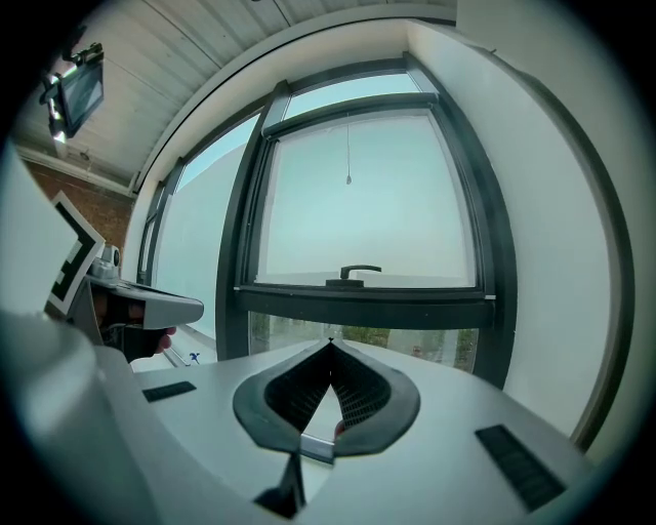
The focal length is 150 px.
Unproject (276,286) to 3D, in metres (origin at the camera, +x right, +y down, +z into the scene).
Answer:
(-0.186, 0.081, 0.501)

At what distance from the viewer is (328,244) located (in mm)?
530

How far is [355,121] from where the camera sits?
1.899 feet

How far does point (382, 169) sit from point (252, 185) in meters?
0.545

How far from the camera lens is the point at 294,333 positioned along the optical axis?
1.759 ft

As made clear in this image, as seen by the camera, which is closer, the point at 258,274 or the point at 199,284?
the point at 258,274

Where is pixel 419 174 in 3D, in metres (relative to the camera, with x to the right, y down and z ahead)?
(0.316, -0.314, 0.468)

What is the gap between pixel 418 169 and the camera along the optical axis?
0.471 metres

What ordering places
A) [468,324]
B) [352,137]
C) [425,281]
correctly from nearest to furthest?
1. [468,324]
2. [425,281]
3. [352,137]

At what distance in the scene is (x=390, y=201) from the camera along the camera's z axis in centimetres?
48.8

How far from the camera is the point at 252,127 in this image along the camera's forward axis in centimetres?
83.4

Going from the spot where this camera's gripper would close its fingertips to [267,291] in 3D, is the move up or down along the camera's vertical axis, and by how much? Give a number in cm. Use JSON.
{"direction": "down", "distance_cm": 4.7}

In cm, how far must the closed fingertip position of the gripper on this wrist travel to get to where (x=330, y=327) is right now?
41.9

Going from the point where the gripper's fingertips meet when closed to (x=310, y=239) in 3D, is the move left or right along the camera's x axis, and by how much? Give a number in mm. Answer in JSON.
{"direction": "left", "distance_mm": 71}

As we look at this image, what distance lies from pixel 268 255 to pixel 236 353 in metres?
0.431

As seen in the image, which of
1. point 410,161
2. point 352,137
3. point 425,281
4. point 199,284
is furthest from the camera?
point 199,284

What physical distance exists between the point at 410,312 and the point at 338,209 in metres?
0.405

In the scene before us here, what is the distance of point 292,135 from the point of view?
66.0 cm

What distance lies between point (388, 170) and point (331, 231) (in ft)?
1.033

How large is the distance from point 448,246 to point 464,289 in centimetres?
14.8

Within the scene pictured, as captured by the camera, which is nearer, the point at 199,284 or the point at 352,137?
the point at 352,137

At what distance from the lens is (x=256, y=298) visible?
20.21 inches

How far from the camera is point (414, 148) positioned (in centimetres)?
48.6

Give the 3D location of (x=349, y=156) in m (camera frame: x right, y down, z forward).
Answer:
(0.072, -0.440, 0.566)

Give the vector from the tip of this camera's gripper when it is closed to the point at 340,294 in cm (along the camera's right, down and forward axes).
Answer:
(3.3, 3.7, 31.6)

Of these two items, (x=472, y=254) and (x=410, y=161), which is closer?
(x=472, y=254)

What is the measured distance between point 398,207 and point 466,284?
1.061 ft
